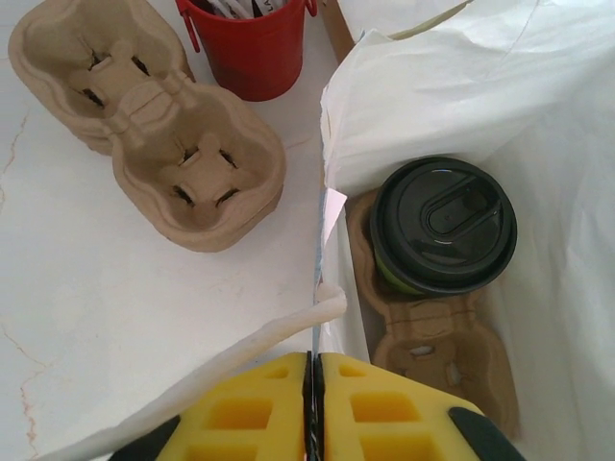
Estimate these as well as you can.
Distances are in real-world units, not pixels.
Q1. Pixel x=91, y=227 to pixel x=155, y=77, how far? Tell me briefly.
A1. My estimate is 14.7 cm.

Q2. If I'm looking through this camera, how far away is pixel x=148, y=224? Tell me briefly.
A2. It's 34.5 cm away.

Q3. Distance, pixel x=283, y=379 to pixel x=148, y=224? Tell me briefly.
A3. Looks like 30.7 cm.

Q4. Find the distance between pixel x=504, y=316 and the camera. Tell me briefly.
A4. Its depth is about 28.8 cm.

Q5. How do pixel x=91, y=227 and pixel x=283, y=379 compare, which is closer to the camera? Tell me briefly.
A5. I'd say pixel x=283, y=379.

Q6. Compute the norm of the vector from pixel x=154, y=55 to pixel x=447, y=88. Tell me briefly.
A6. I get 24.1 cm.

Q7. What distance is pixel x=154, y=55 from the camera at? Tell me briefly.
A7. The depth is 29.2 cm.

Q8. Depth estimate for pixel x=447, y=88, please. Tell me briefly.
A8. Around 14.6 cm.

